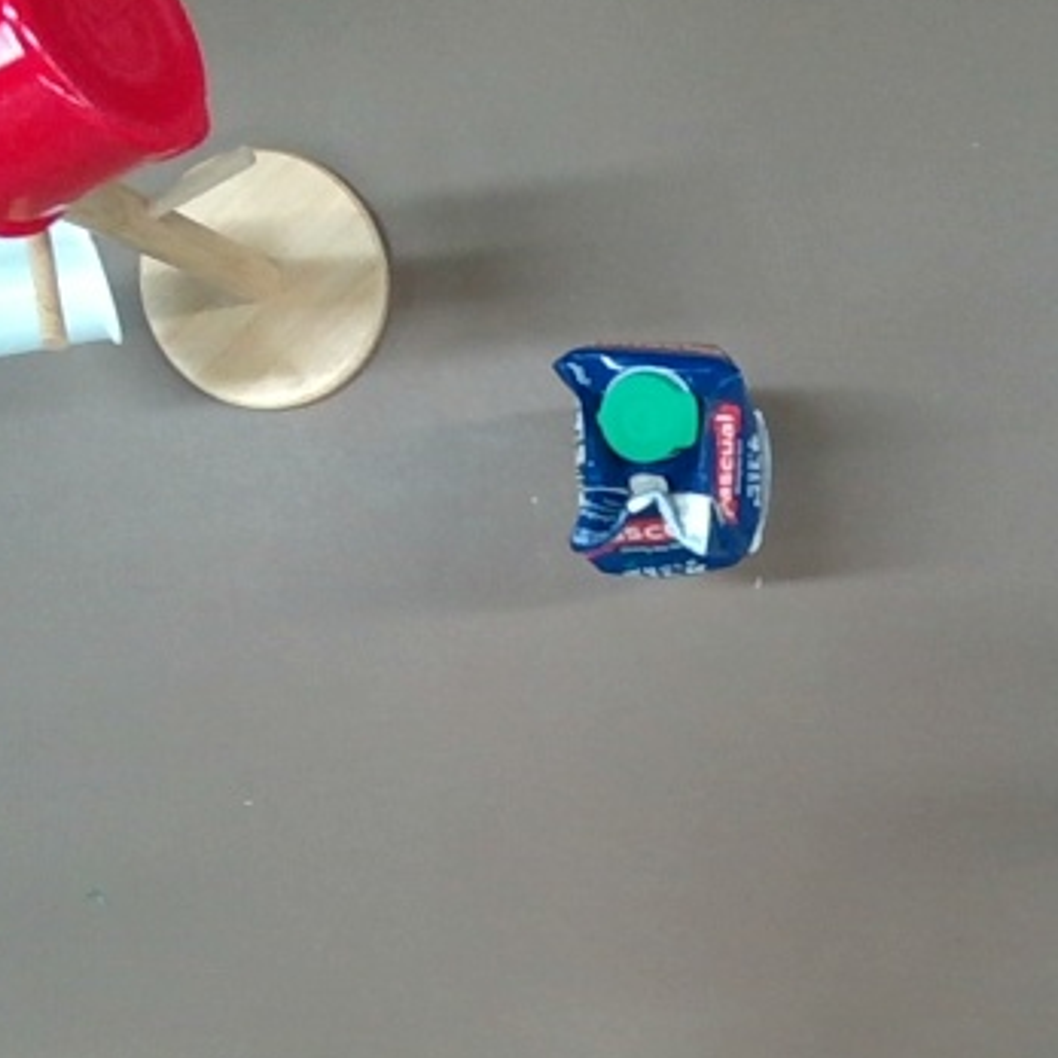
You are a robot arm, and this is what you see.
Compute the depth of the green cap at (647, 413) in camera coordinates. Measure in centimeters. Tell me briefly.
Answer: In camera coordinates, the green cap at (647, 413) has a depth of 41.1 cm.
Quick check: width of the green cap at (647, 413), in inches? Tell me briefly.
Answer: The true width of the green cap at (647, 413) is 1.3 in.
